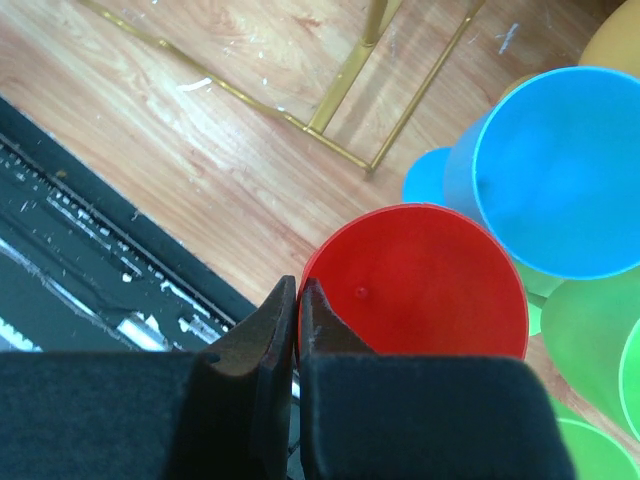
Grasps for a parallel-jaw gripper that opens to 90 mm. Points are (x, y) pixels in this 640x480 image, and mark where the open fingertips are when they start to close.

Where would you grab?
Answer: [[233, 112], [251, 81]]

